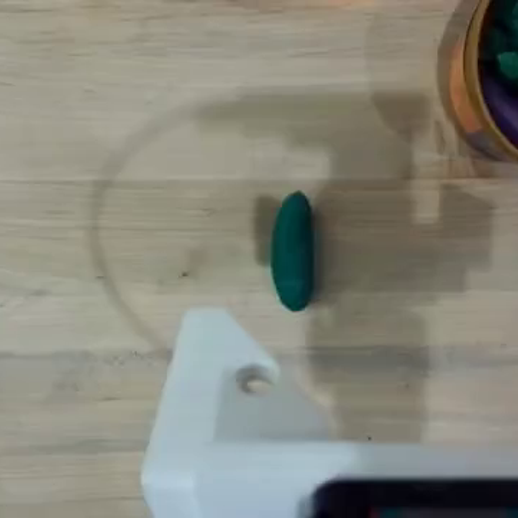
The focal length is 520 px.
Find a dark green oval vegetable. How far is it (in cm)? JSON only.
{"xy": [294, 232], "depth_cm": 39.2}
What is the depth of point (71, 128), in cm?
41.2
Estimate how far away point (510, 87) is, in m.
0.37
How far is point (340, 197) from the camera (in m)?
0.42
